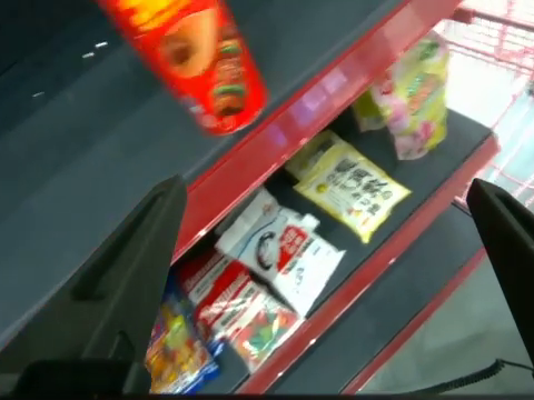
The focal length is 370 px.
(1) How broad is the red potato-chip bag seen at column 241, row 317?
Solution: Roughly 13.8 centimeters
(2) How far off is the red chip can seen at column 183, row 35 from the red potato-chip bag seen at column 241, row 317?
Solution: Roughly 51.5 centimeters
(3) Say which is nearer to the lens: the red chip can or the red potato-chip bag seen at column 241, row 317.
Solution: The red chip can
